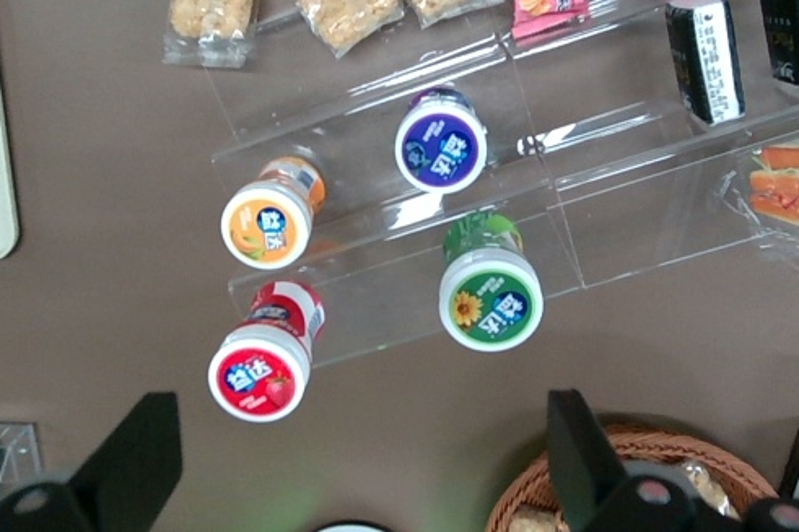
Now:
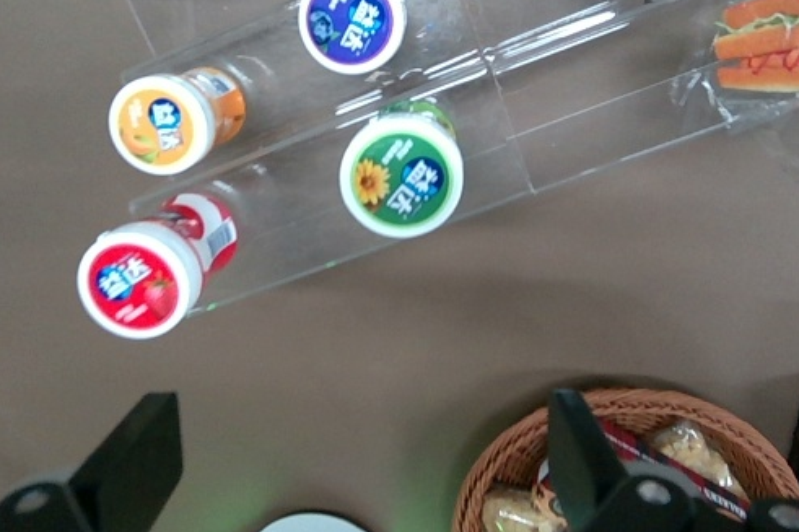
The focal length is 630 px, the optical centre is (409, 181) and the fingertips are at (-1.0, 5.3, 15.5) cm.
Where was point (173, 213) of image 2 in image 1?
[279, 309]
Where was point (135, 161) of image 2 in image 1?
[242, 257]
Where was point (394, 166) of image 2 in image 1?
[487, 297]
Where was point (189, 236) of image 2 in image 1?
[298, 334]
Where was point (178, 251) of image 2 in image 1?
[293, 352]
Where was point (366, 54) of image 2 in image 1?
[453, 178]
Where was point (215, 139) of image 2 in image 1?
[310, 235]
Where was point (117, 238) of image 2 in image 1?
[245, 343]
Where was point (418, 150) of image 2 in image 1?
[507, 285]
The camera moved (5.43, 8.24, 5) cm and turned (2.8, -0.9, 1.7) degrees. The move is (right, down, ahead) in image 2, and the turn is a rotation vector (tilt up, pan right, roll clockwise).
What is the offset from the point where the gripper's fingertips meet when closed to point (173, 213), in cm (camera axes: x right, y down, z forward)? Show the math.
In image 1: (279, 309)
Lens distortion: small
Corrected for the turn = (279, 309) rotated by (-2.8, 0.9, -1.7) degrees = (292, 345)
Shift in y = 345 - 213 = 132 px
Pixels from centre = 345 - 181 = 164 px
Depth = (focal length * move down - pixels from centre * move ahead) / shift = (630 * 8.24 - 164 * 5) / 132 = (5191.2 - 820) / 132 = 4371.2 / 132 = 33.1 cm
Right of the camera = (x - centre x) * depth / focal length = (173 - 409) * 33.1 / 630 = -12.4 cm
Down from the camera = (y - centre y) * depth / focal length = (213 - 181) * 33.1 / 630 = 1.7 cm
From the fingertips = (right, down, depth) - fingertips = (-12.4, 1.7, 33.1) - (-1.0, 5.3, 15.5) = (-11.4, -3.6, 17.6) cm
Between the fingers? no
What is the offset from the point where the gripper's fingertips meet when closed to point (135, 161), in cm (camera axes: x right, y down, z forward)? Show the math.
In image 1: (242, 257)
Lens distortion: small
Corrected for the turn = (242, 257) rotated by (-2.8, 0.9, -1.7) degrees = (254, 293)
Shift in y = 293 - 161 = 132 px
Pixels from centre = 293 - 181 = 112 px
Depth = (focal length * move down - pixels from centre * move ahead) / shift = (630 * 8.24 - 112 * 5) / 132 = (5191.2 - 560) / 132 = 4631.2 / 132 = 35.1 cm
Right of the camera = (x - centre x) * depth / focal length = (135 - 409) * 35.1 / 630 = -15.3 cm
Down from the camera = (y - centre y) * depth / focal length = (161 - 181) * 35.1 / 630 = -1.1 cm
From the fingertips = (right, down, depth) - fingertips = (-15.3, -1.1, 35.1) - (-1.0, 5.3, 15.5) = (-14.3, -6.4, 19.6) cm
Between the fingers? no
